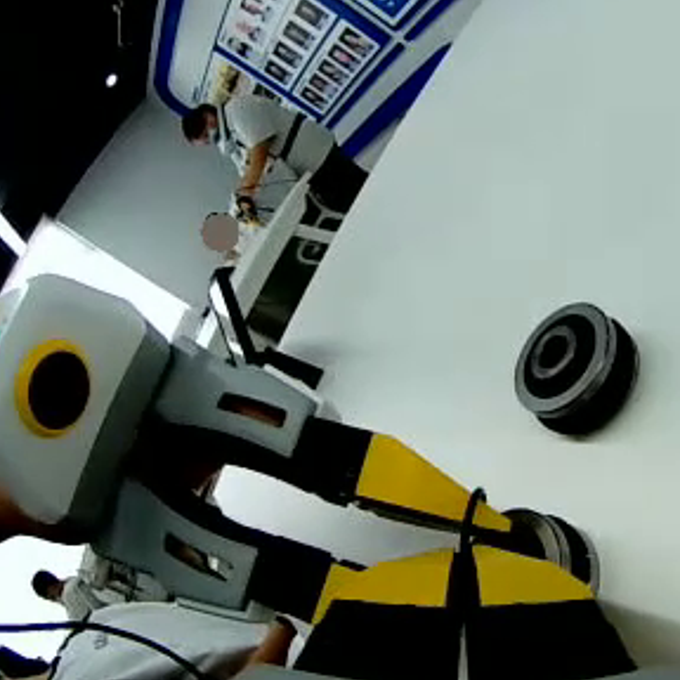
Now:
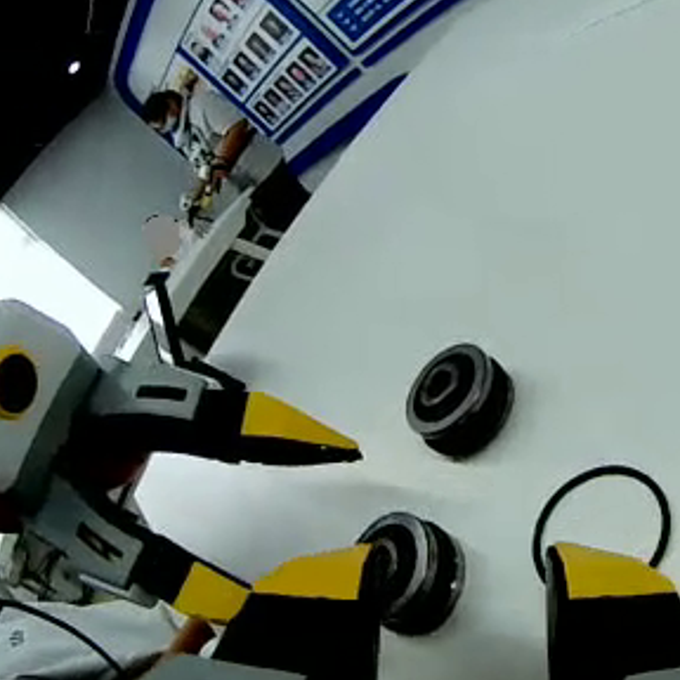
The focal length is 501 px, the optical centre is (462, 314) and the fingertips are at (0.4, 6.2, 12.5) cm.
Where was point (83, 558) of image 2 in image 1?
[177, 578]
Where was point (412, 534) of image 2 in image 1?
[535, 532]
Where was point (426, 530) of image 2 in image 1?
[551, 526]
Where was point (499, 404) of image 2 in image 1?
[626, 371]
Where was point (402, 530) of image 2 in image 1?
[524, 528]
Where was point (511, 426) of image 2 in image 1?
[640, 395]
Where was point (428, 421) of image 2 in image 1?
[545, 397]
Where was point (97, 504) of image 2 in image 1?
[186, 508]
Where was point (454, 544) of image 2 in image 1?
[584, 539]
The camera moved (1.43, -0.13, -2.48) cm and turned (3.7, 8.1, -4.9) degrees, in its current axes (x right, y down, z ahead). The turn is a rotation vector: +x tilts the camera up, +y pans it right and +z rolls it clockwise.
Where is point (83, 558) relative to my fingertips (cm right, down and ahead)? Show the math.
Same point in image 1: (177, 578)
Lens distortion: too large to triangulate
Depth ~ 13.3 cm
Right of the camera ~ -14.5 cm
Down from the camera ~ 9.3 cm
Offset = (right, down, depth) - fingertips = (-14.5, 9.3, 13.3) - (0.4, 6.2, 12.5) = (-14.9, 3.1, 0.8) cm
Between the fingers? no
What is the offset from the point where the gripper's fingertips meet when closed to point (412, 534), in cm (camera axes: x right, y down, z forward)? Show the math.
Same point in image 1: (535, 532)
Lens distortion: significant, but it mostly cancels in the depth
Corrected for the turn = (535, 532) rotated by (-3.7, -8.1, 4.9) degrees = (444, 572)
Disparity in y = 572 - 534 = 38 px
Pixels from centre = 572 - 314 = 258 px
Depth = (focal length * move down - pixels from centre * move ahead) / disparity = (501 * (-0.13) - 258 * (-2.48)) / 38 = (-65.13 - (-639.84)) / 38 = 574.71 / 38 = 15.1 cm
Right of the camera ~ -1.6 cm
Down from the camera ~ 7.2 cm
Offset = (right, down, depth) - fingertips = (-1.6, 7.2, 15.1) - (0.4, 6.2, 12.5) = (-2.0, 1.0, 2.6) cm
Between the fingers? no
